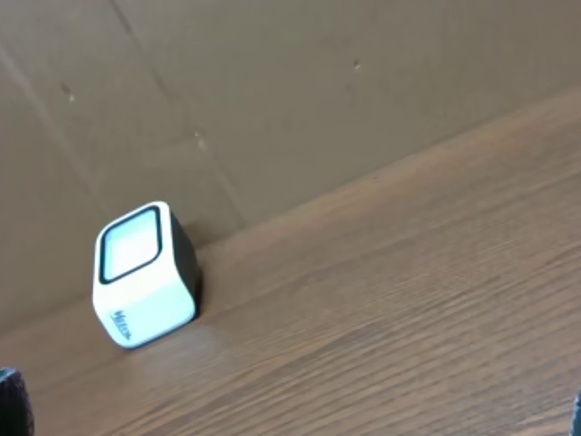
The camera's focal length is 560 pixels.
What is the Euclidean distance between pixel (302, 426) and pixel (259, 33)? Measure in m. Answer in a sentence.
Pixel (259, 33) lies at a distance from pixel (302, 426) of about 0.396 m.

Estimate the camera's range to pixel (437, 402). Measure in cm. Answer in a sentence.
Relative to the camera, pixel (437, 402) sits at a depth of 33.1 cm.

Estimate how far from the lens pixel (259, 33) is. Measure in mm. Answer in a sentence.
Seen from the camera, pixel (259, 33) lies at a depth of 582 mm.

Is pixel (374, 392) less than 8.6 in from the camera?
No

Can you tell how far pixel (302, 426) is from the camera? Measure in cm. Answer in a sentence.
From the viewpoint of this photo, pixel (302, 426) is 36.6 cm away.

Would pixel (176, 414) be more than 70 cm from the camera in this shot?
No

